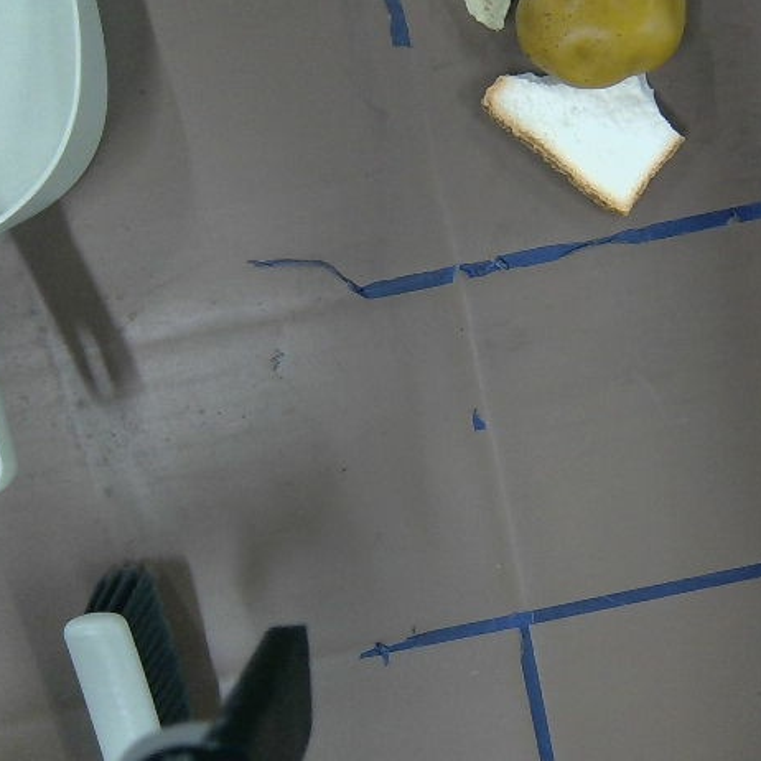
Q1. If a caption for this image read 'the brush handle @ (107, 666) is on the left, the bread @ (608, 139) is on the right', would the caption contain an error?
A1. no

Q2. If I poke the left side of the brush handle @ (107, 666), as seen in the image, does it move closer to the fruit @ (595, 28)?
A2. yes

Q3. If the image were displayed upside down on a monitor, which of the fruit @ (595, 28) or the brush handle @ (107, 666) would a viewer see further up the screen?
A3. the brush handle

